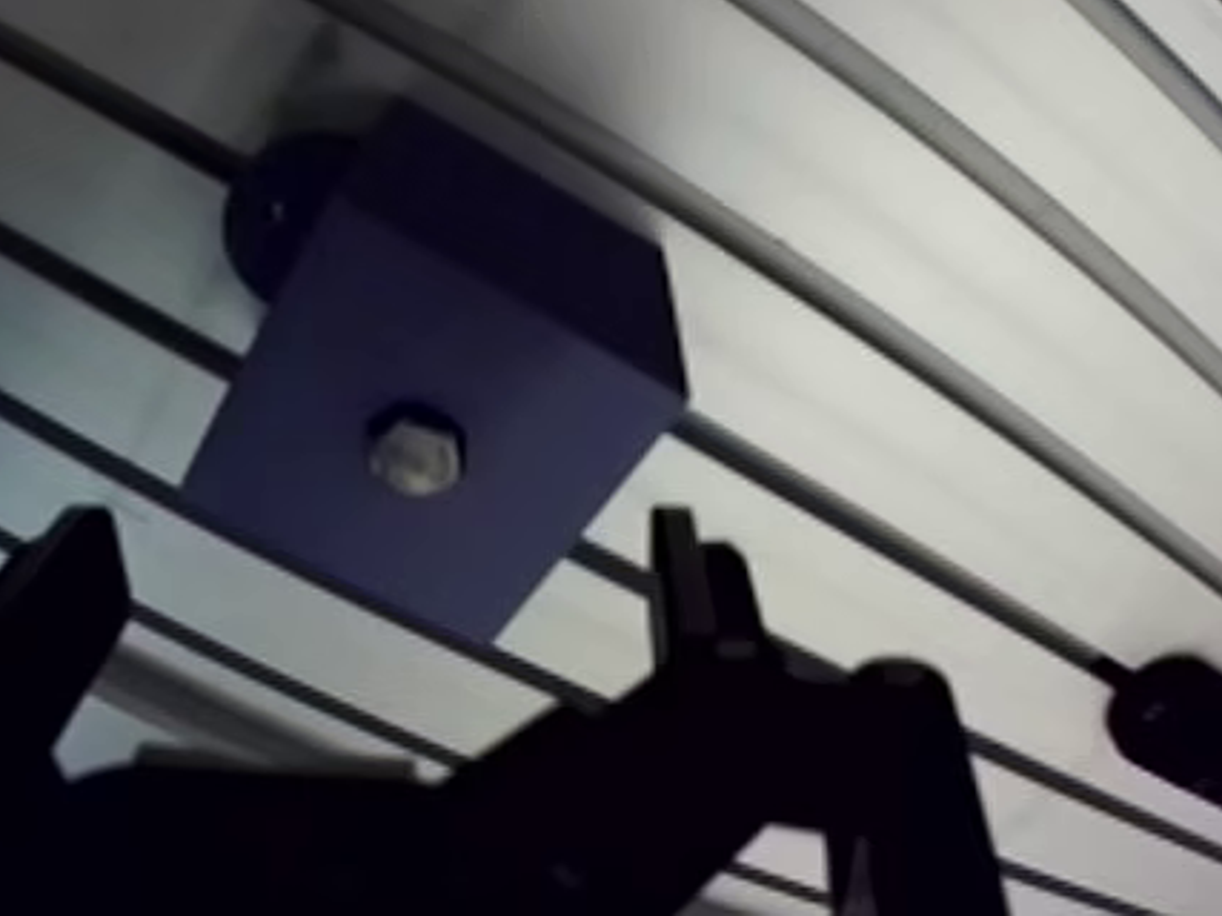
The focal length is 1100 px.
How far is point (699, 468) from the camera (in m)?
0.294
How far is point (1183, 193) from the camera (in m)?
0.250
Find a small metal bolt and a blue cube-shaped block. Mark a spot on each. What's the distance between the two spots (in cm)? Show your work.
Small metal bolt: at (416, 447), depth ≈ 20.5 cm
Blue cube-shaped block: at (476, 301), depth ≈ 19.3 cm
Difference across the image ≈ 2.9 cm
Depth difference = 20.5 - 19.3 = 1.2 cm
Straight-line distance = sqrt(difference across the image^2 + depth difference^2) = sqrt(2.9^2 + 1.2^2) = 3.1 cm
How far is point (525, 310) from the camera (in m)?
0.194
